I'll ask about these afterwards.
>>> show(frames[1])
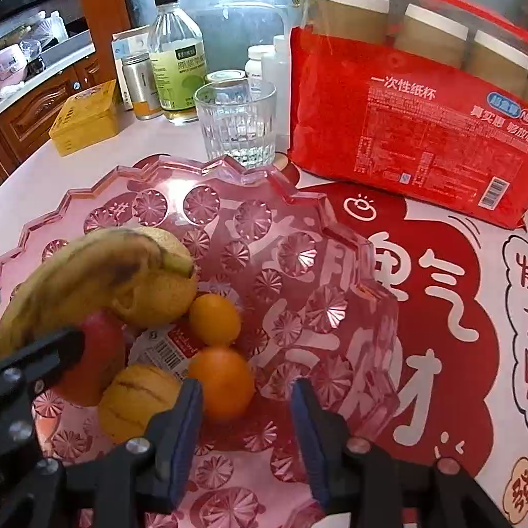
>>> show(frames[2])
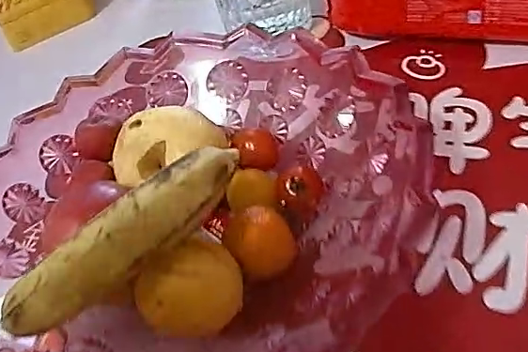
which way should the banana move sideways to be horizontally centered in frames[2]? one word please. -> right
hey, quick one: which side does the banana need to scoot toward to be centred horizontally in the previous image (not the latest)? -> right
